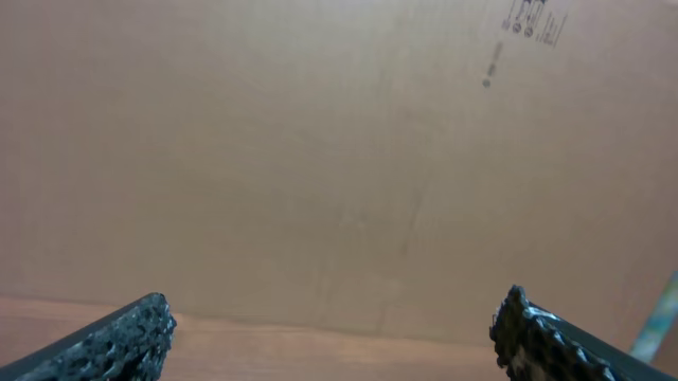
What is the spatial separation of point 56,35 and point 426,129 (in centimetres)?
57.7

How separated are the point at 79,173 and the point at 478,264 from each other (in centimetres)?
73.0

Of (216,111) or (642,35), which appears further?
(642,35)

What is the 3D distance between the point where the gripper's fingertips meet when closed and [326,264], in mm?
555

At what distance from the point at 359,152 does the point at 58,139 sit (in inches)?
18.27

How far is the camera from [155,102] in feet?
1.711

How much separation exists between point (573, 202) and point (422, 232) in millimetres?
339

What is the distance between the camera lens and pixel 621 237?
0.760 meters

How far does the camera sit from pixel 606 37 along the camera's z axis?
63.5cm

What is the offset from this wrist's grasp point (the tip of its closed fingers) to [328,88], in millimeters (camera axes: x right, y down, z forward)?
(-17, -203, 470)

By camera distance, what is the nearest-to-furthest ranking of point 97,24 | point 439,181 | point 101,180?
point 97,24 < point 101,180 < point 439,181

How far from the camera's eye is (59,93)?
0.495 meters

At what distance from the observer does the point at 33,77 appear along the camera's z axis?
1.587 feet

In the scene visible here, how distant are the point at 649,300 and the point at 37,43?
4.288ft

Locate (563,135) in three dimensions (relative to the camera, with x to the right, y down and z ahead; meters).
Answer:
(0.438, -0.108, 0.670)

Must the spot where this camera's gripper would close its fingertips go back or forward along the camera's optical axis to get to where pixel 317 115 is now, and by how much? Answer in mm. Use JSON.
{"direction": "forward", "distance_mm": 477}

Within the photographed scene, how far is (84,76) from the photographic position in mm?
495

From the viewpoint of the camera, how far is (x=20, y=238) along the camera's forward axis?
532 mm

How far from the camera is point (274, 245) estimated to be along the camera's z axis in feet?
2.009

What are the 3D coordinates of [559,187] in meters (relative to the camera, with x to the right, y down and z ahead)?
(0.449, -0.007, 0.698)

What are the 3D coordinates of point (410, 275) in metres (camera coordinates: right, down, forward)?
(0.139, 0.167, 0.680)

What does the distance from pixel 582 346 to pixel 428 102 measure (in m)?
0.578

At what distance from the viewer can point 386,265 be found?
2.180ft

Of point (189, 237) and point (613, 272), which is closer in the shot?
point (189, 237)

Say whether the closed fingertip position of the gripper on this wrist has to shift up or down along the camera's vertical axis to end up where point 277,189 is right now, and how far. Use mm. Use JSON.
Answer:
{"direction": "up", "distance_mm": 36}

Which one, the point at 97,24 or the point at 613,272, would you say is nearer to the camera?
the point at 97,24

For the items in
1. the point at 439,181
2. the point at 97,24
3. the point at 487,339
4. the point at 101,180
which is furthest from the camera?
the point at 487,339
